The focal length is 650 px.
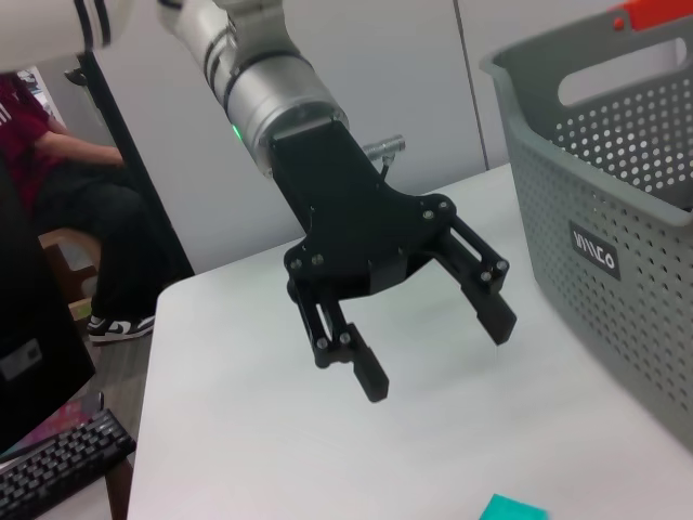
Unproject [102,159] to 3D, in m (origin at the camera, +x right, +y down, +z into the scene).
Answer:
(-0.740, -0.308, 1.954)

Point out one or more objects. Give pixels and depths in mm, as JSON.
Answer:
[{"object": "seated person", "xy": [55, 205], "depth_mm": 1976}, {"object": "keyboard", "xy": [55, 465], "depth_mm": 845}]

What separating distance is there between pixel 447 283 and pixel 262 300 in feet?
0.634

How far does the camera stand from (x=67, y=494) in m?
0.819

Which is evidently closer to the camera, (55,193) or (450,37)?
(450,37)

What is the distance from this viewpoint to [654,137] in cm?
55.4

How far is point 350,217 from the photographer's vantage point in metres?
0.353

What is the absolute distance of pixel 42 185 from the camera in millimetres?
1946

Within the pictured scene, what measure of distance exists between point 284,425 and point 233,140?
37.6cm

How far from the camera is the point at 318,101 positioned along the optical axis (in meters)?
0.382

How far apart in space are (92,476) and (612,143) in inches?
28.22

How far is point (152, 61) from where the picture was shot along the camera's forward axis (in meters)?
0.695

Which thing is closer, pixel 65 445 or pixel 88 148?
pixel 65 445

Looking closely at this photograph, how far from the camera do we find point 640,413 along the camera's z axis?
40.0cm

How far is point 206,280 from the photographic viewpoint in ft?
2.453

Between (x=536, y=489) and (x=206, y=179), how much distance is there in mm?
526

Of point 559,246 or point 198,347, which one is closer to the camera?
point 559,246

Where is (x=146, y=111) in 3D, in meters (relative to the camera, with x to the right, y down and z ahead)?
(-0.224, -0.166, 0.719)
